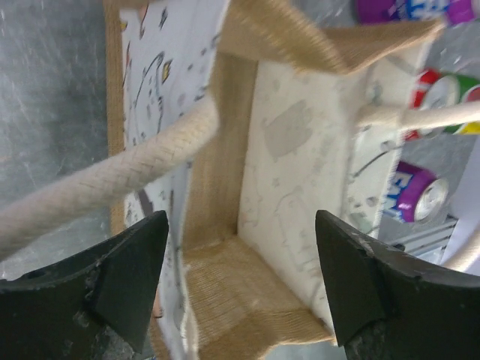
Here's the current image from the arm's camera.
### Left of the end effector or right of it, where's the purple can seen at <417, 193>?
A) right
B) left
A

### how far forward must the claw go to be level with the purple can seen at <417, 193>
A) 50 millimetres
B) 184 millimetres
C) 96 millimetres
C

